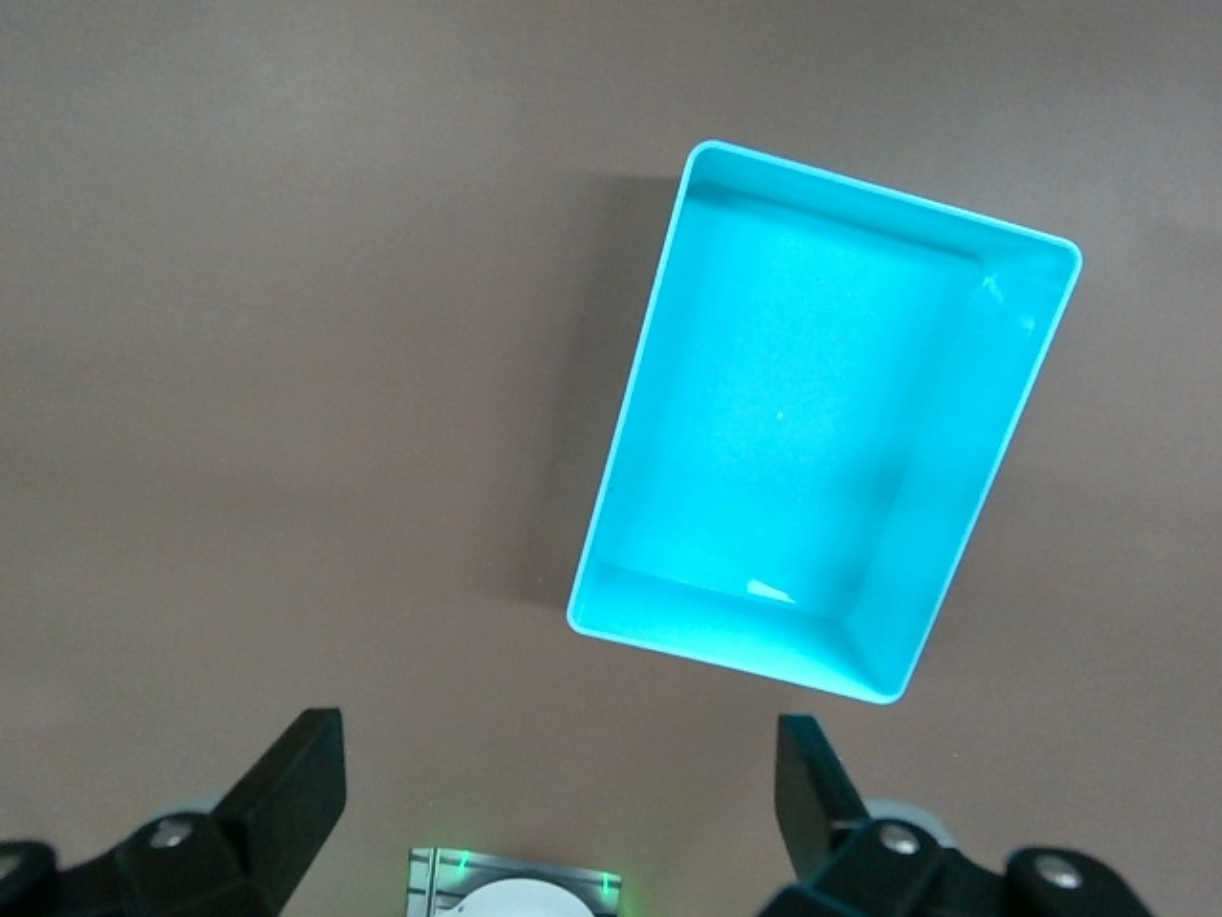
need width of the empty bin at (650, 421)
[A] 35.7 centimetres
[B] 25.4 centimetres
B
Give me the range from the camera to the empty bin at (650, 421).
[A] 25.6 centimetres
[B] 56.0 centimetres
B
